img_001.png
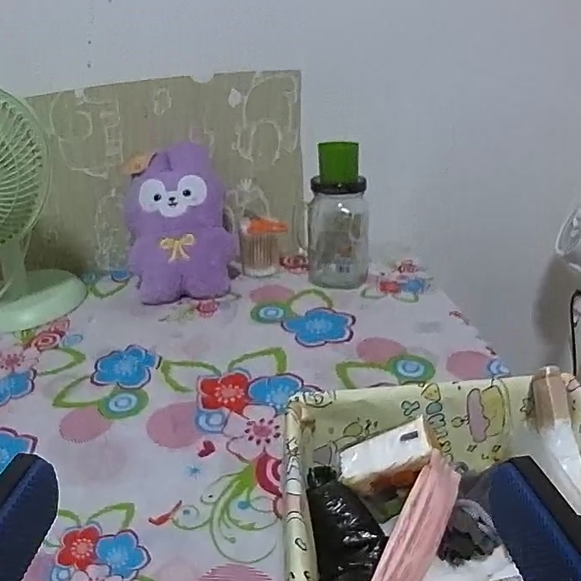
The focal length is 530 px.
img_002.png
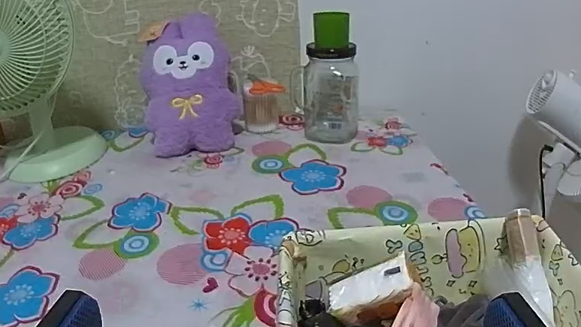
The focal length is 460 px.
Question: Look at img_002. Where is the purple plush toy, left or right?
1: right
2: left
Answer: 2: left

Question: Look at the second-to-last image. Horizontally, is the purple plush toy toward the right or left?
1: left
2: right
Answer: 1: left

